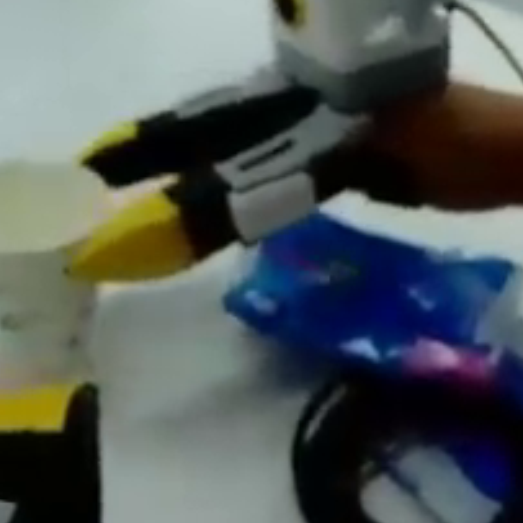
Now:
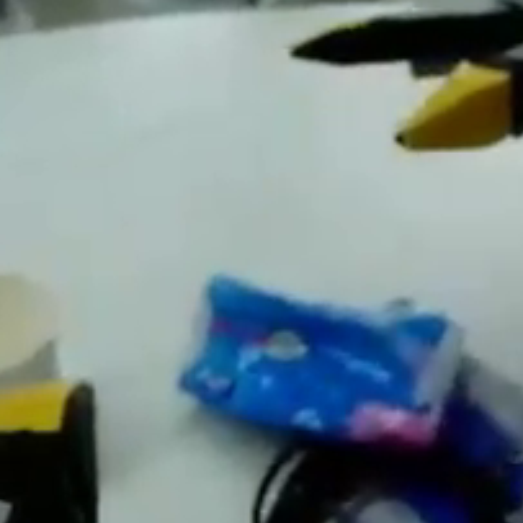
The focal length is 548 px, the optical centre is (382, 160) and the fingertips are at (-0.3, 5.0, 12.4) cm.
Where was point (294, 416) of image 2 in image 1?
[347, 343]
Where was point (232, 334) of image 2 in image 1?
[281, 260]
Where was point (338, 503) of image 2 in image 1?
[379, 445]
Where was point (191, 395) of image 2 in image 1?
[236, 316]
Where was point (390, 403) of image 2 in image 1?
[450, 339]
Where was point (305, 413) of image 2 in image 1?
[359, 342]
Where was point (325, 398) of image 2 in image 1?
[381, 328]
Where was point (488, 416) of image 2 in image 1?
out of view
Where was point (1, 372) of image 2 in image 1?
[37, 253]
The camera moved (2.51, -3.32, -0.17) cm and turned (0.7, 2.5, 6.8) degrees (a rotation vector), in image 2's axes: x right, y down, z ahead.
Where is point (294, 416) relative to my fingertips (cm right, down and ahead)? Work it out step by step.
Same point in image 1: (347, 343)
Lens distortion: too large to triangulate
Depth ~ 23.2 cm
Right of the camera ~ -4.0 cm
Down from the camera ~ 11.9 cm
From the fingertips = (right, down, depth) - fingertips = (-4.0, 11.9, 23.2) - (-0.3, 5.0, 12.4) = (-3.7, 6.9, 10.8) cm
Is that point where the fingertips would close? no
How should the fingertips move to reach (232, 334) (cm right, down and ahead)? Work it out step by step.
Same point in image 1: (281, 260)
Lens distortion: too large to triangulate
Depth ~ 27.2 cm
Right of the camera ~ -8.0 cm
Down from the camera ~ 9.3 cm
From the fingertips = (right, down, depth) - fingertips = (-8.0, 9.3, 27.2) - (-0.3, 5.0, 12.4) = (-7.7, 4.3, 14.8) cm
Is that point where the fingertips would close? no
